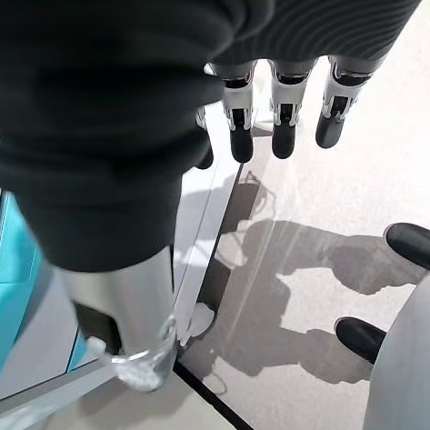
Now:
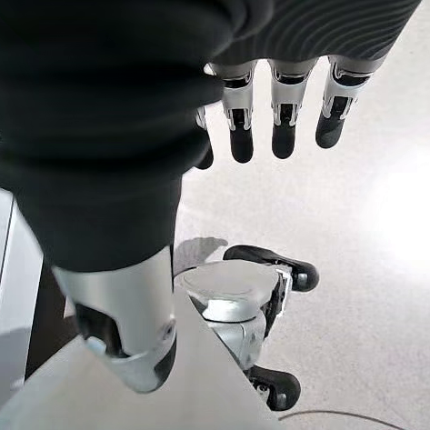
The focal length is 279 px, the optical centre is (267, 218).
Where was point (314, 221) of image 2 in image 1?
out of view
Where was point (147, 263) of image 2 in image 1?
on the gripper
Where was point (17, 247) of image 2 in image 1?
[221, 178]
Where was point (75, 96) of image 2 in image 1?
on the gripper
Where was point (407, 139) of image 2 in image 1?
out of view
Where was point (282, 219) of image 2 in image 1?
out of view
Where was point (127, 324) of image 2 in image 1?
on the gripper
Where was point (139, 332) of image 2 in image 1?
on the gripper
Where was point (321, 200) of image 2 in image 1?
out of view
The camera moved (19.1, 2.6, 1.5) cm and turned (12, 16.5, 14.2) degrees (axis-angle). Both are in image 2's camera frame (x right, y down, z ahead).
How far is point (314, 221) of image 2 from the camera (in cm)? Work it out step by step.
Match in image 1: out of view, so can't triangulate
Estimated depth ≈ 59.2 cm
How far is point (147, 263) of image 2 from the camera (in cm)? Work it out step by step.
Match in image 1: it moves with the camera, so can't triangulate
Estimated depth ≈ 6.1 cm
